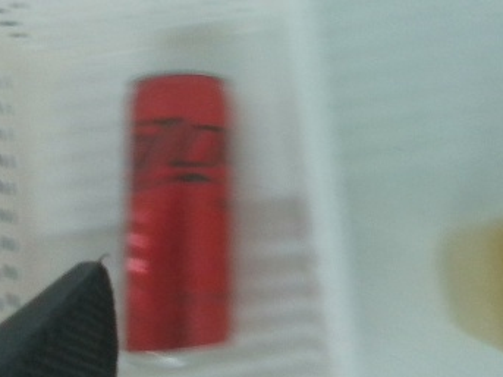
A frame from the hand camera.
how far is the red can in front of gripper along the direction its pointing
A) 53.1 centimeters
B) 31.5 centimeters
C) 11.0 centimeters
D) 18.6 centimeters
D) 18.6 centimeters

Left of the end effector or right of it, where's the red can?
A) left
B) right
A) left

